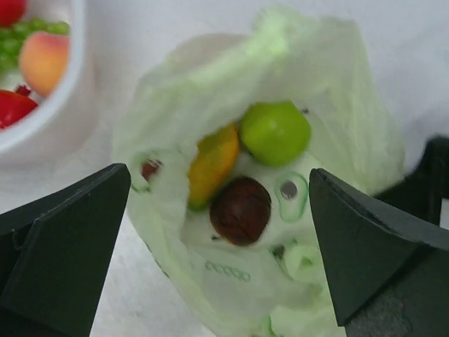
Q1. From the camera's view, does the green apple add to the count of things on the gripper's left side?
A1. No

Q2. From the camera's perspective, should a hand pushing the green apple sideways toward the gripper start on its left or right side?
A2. Right

